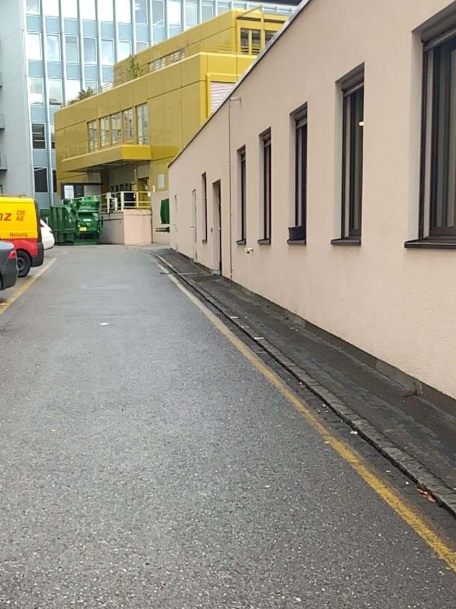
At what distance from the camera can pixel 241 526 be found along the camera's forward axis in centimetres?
439

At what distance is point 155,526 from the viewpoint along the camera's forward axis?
436 centimetres

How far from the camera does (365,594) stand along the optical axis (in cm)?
371

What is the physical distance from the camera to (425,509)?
4.82 metres

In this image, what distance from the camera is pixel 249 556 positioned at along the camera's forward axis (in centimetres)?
404
